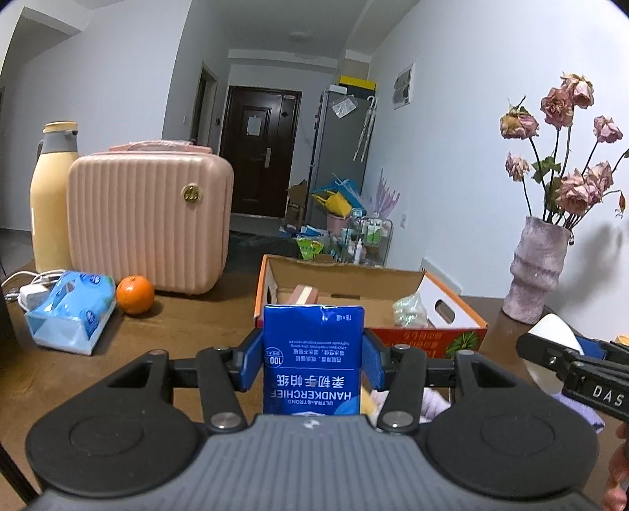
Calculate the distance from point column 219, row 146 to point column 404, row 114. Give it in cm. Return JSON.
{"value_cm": 324.2}
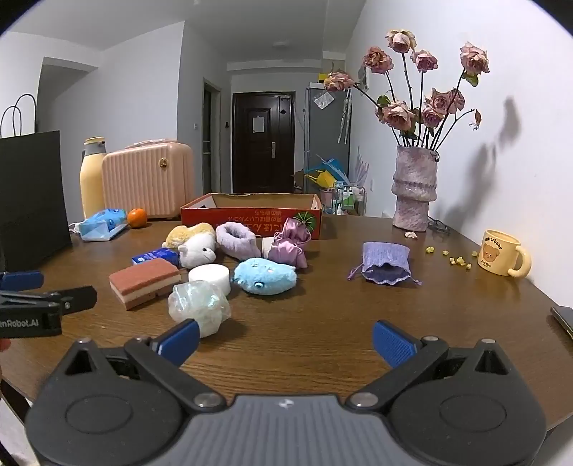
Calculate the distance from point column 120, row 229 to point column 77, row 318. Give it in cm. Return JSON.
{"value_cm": 42.6}
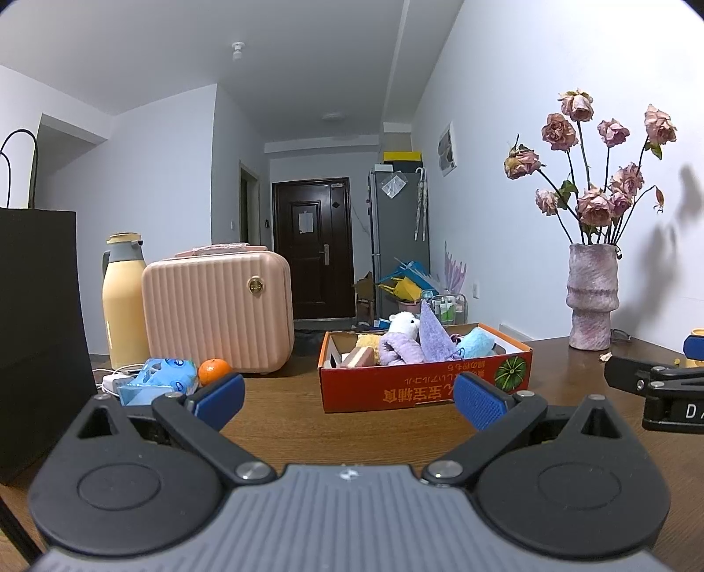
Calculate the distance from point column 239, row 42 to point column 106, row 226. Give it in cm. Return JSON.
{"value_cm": 214.5}
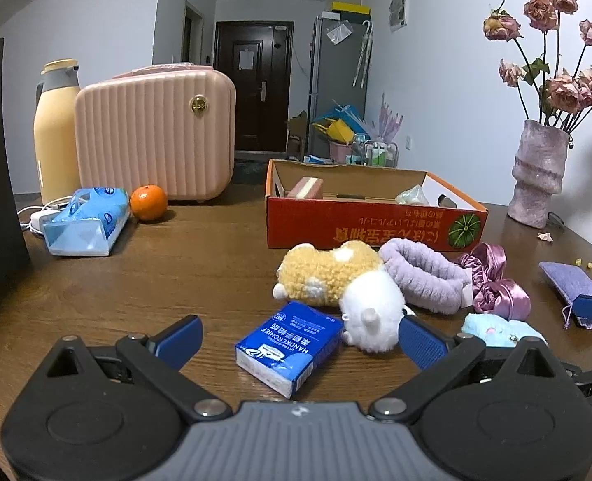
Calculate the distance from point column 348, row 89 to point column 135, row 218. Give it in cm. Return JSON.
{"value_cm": 280.1}
